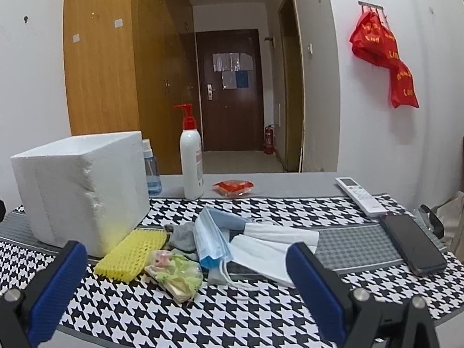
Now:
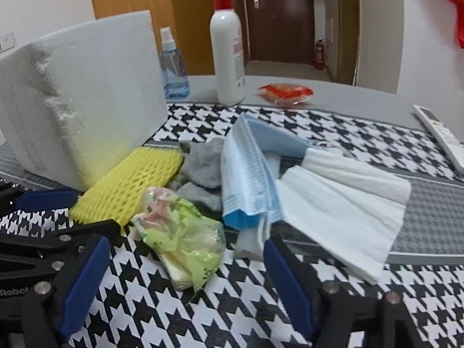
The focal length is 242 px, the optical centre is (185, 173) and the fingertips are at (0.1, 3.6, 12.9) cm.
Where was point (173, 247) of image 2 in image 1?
[176, 276]
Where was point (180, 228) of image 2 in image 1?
[178, 268]
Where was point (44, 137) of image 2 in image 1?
[76, 217]
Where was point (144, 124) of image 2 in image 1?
[136, 213]
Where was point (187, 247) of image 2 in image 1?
[184, 275]
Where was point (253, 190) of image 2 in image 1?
[214, 246]
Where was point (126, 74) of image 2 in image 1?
[128, 179]
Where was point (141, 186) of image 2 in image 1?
[146, 251]
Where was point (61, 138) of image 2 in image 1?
[92, 219]
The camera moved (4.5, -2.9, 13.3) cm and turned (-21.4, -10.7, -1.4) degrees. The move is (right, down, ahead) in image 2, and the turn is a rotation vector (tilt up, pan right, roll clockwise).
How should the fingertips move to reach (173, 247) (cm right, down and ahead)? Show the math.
Match in image 1: (176, 276)
Lens distortion: too large to triangulate
Depth ~ 14.1 cm
Right of the camera = (x - centre x) * depth / focal length = (173 - 185) * 14.1 / 242 = -0.7 cm
Down from the camera = (y - centre y) * depth / focal length = (247 - 173) * 14.1 / 242 = 4.3 cm
From the fingertips = (right, down, depth) - fingertips = (-0.7, 4.3, 14.1) - (0.1, 3.6, 12.9) = (-0.8, 0.7, 1.2) cm
Between the fingers? maybe
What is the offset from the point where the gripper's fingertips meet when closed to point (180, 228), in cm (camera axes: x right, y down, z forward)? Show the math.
Match in image 1: (178, 268)
Lens distortion: too large to triangulate
Depth ~ 14.8 cm
Right of the camera = (x - centre x) * depth / focal length = (180 - 185) * 14.8 / 242 = -0.3 cm
Down from the camera = (y - centre y) * depth / focal length = (228 - 173) * 14.8 / 242 = 3.4 cm
From the fingertips = (right, down, depth) - fingertips = (-0.3, 3.4, 14.8) - (0.1, 3.6, 12.9) = (-0.4, -0.2, 1.9) cm
Between the fingers? no
